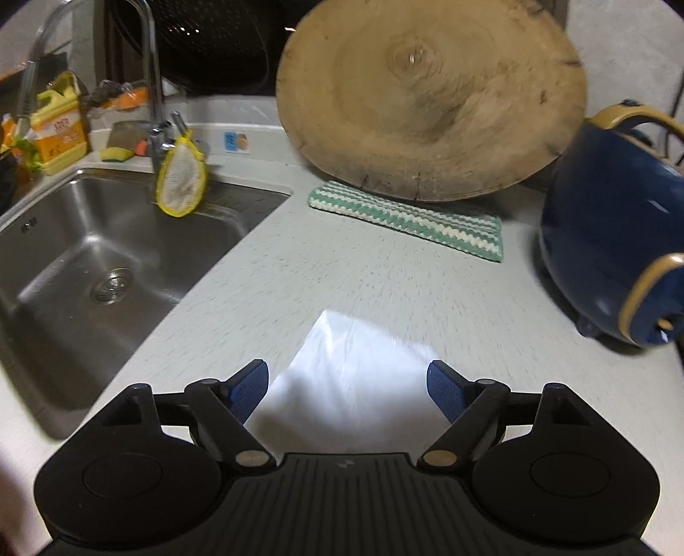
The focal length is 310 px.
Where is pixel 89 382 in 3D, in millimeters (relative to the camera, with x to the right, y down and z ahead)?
(-425, 157, 384)

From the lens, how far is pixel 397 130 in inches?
13.24

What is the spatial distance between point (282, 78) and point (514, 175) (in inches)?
12.87

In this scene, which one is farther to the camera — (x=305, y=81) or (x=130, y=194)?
(x=130, y=194)

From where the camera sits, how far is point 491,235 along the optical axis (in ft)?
1.06

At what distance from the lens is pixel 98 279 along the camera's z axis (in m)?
0.55

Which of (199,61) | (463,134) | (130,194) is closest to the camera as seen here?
(463,134)

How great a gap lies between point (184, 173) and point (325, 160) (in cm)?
19.8

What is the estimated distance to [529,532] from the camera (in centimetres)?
3.3

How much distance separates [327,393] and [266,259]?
151mm

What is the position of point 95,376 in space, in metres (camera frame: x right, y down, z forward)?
(-0.420, 0.147, 0.396)

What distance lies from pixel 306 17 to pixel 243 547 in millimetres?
495

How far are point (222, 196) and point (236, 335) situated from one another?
0.911 ft

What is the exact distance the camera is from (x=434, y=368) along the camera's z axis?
4.89 inches

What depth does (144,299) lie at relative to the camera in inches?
20.63

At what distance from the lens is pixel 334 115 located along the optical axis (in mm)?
359

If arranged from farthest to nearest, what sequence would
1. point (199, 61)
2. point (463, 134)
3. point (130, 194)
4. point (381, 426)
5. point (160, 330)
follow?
point (130, 194) → point (199, 61) → point (463, 134) → point (160, 330) → point (381, 426)

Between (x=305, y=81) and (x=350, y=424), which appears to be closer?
(x=350, y=424)

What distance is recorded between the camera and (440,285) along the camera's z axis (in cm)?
28.6

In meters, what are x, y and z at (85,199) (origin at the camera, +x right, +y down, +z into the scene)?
(-0.625, -0.213, 0.553)

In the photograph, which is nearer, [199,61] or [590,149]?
[590,149]

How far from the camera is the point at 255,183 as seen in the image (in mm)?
436

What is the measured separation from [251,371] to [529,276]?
1.024 feet
